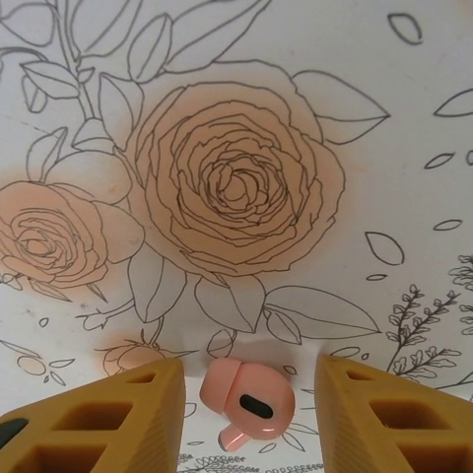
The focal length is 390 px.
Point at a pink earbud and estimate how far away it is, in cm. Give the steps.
Pixel: (245, 402)
Edges: (232, 359), (265, 439)
Apparent size = sqrt((265 - 232)**2 + (439 - 359)**2) = 87 px
Physical size ~ 1.9 cm
Distance from the camera = focal length * physical size / apparent size = 390 * 1.9 / 87 = 8.5 cm
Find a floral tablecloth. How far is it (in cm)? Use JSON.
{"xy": [444, 148], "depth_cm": 6.2}
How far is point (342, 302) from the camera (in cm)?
8.1
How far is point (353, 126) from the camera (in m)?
0.062
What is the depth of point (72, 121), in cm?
6.6
